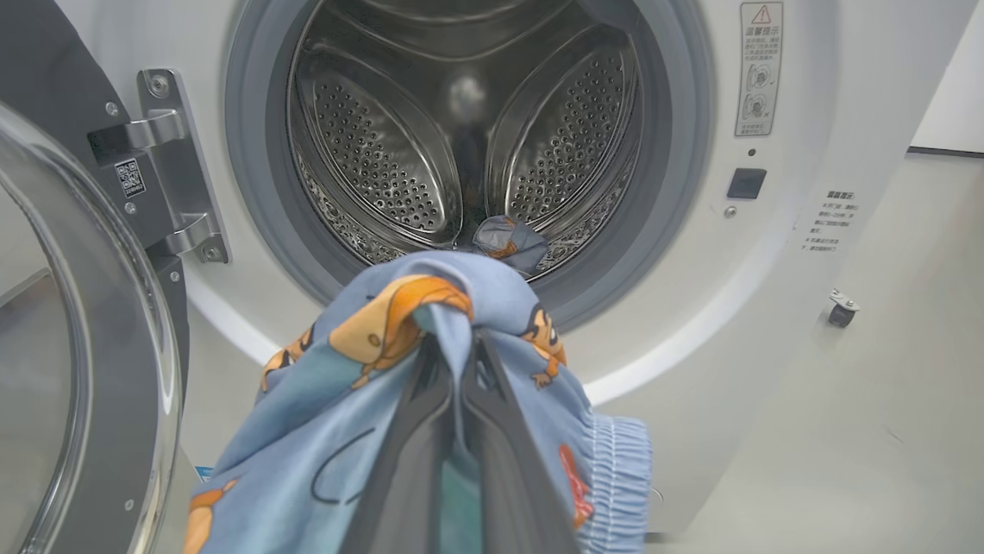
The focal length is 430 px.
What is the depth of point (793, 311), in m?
0.327
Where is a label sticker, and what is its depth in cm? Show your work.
Pixel: (761, 14)
Endpoints: (756, 135), (762, 2)
Size in the image = √((762 - 756)² + (135 - 2)²) = 133 px
True size ≈ 8.1 cm
Depth = focal length · true size / size in the image = 430 · 8.1 / 133 = 26.2 cm
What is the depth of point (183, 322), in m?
0.302
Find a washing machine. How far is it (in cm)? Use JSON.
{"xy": [251, 122], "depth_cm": 28.5}
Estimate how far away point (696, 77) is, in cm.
26.1
